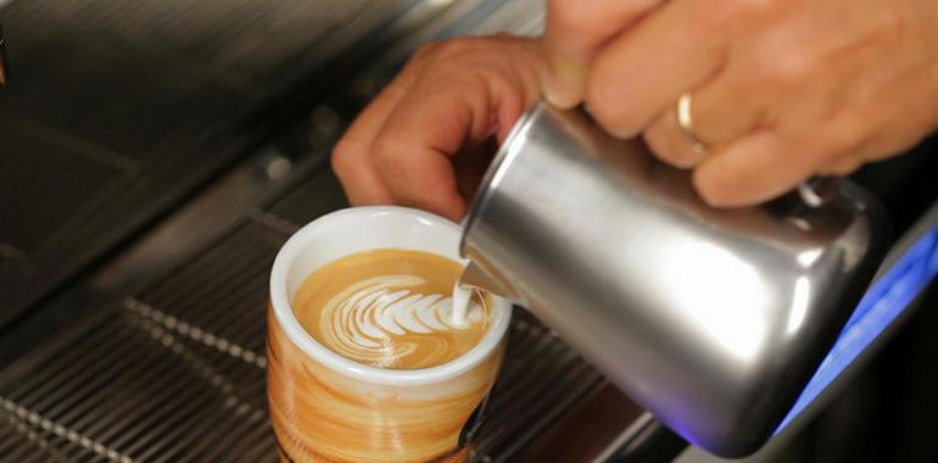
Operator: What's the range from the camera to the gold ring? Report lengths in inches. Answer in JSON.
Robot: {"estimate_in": 23.6}
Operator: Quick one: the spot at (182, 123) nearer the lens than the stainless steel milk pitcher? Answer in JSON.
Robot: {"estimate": false}
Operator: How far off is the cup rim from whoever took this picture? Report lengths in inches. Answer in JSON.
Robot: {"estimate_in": 26.0}
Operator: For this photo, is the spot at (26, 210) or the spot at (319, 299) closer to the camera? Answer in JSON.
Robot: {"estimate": "spot at (319, 299)"}
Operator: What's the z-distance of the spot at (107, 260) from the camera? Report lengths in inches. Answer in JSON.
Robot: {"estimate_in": 34.5}
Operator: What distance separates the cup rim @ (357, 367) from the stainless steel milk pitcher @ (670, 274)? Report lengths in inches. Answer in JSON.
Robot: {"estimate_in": 4.6}
